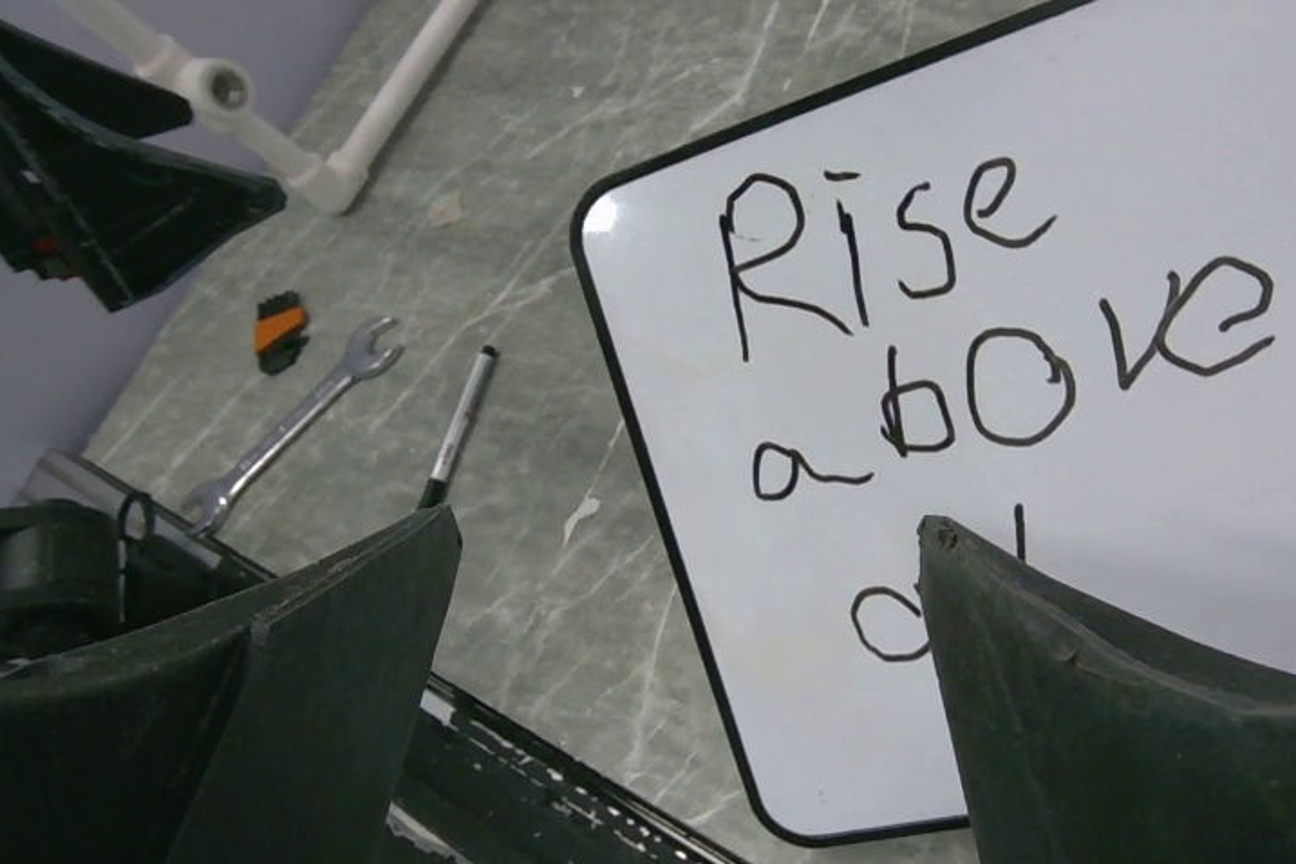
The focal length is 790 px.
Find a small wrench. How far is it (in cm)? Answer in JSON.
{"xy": [364, 362], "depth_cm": 59.3}
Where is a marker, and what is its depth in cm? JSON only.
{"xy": [456, 434], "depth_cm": 53.4}
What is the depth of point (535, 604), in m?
0.468
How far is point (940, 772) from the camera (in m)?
0.322
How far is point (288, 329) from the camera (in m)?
0.635
